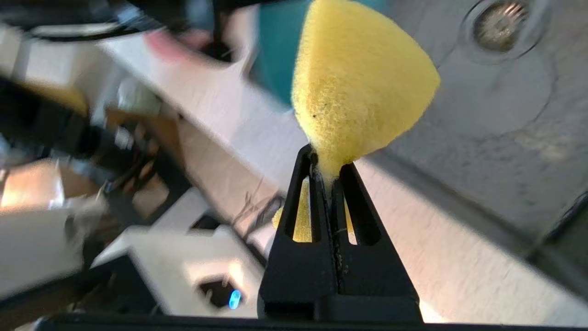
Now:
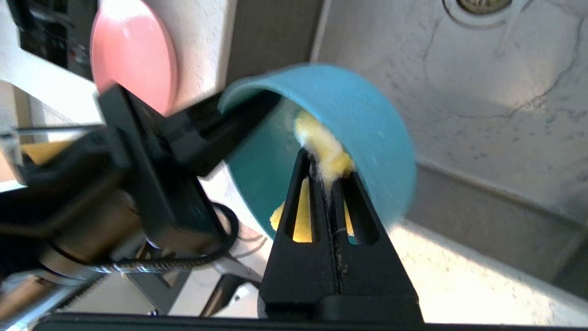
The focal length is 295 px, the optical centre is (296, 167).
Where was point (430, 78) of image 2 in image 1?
[434, 96]
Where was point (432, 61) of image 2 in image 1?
[439, 82]
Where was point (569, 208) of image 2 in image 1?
[528, 229]
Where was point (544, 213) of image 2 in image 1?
[507, 230]
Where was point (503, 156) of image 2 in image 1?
[482, 174]
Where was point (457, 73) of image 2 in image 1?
[457, 96]
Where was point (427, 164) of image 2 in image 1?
[416, 170]
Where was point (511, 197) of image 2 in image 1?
[483, 212]
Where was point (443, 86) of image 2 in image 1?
[443, 104]
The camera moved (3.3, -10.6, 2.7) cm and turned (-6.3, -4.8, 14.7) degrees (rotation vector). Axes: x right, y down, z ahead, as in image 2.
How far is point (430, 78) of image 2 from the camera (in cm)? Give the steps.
Match in image 1: (434, 96)
Lens distortion: small
Corrected for the turn = (434, 96) rotated by (6.3, 4.8, -14.7) degrees = (442, 18)
Parallax in y = 18 − 78 = -60 px
Pixels from centre = 18 − 167 = -149 px
Depth = (focal length × move down − pixels from centre × move ahead) ÷ parallax = (295 × (-10.6) − (-149) × 2.7) ÷ (-60) = (-3127 − (-402.3)) ÷ (-60) = -2724.7 ÷ (-60) = 45.4 cm
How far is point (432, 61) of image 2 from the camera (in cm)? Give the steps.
Match in image 1: (439, 82)
Lens distortion: small
Corrected for the turn = (439, 82) rotated by (6.3, 4.8, -14.7) degrees = (445, 1)
Parallax in y = 1 − 61 = -60 px
Pixels from centre = 1 − 167 = -166 px
Depth = (focal length × move down − pixels from centre × move ahead) ÷ parallax = (295 × (-10.6) − (-166) × 2.7) ÷ (-60) = (-3127 − (-448.2)) ÷ (-60) = -2678.8 ÷ (-60) = 44.6 cm
